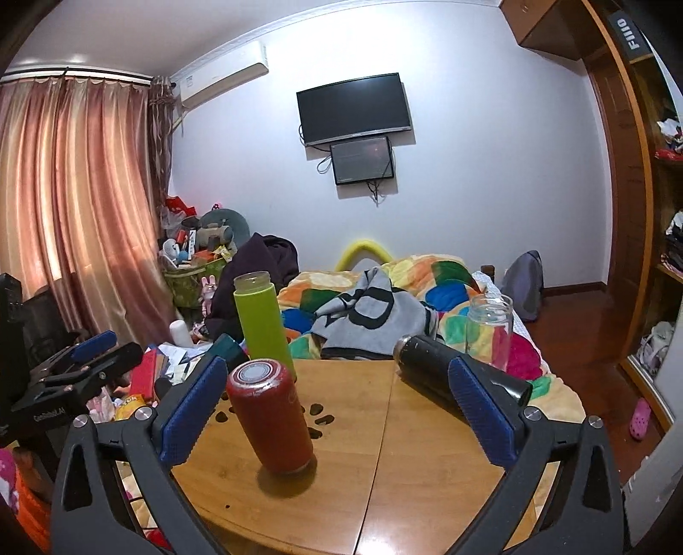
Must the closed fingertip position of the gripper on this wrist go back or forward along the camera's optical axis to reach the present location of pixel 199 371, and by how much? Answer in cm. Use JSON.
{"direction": "back", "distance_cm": 3.5}

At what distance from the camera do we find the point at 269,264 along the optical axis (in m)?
1.101

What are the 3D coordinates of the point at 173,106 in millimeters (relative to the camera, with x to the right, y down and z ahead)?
(-1546, -1685, 1727)

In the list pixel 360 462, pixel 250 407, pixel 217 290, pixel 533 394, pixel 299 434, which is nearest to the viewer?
pixel 250 407

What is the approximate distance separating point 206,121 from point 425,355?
2.409m

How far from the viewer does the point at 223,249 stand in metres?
1.825

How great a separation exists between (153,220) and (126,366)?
2.236 metres

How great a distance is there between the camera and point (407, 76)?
1349 mm

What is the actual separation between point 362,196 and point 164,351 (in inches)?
59.23

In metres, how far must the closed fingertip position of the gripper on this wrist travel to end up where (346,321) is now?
0.498

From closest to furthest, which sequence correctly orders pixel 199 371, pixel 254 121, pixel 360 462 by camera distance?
pixel 199 371 → pixel 360 462 → pixel 254 121

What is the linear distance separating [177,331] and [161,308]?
94.2 centimetres

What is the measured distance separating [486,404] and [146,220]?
232.6 centimetres

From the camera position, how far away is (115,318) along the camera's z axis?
1.308 m

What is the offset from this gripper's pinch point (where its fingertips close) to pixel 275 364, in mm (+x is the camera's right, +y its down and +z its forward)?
(-53, 34, 90)

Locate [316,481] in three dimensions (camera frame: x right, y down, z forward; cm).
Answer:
(-2.0, 20.3, 21.5)

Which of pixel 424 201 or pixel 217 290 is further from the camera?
pixel 424 201

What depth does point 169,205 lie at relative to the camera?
1.881m

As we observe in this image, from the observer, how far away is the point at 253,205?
1.940 meters

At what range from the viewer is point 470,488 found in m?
0.170

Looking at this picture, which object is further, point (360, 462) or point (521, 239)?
point (521, 239)

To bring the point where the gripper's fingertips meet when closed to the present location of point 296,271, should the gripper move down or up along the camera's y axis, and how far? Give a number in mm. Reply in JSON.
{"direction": "up", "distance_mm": 91}

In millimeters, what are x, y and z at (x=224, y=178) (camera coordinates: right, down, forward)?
(-908, -857, 1911)

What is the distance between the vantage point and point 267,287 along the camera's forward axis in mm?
361

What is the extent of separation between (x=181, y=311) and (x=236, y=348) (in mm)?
1824

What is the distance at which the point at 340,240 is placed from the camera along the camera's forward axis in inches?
74.45

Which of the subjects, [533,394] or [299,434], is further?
[533,394]
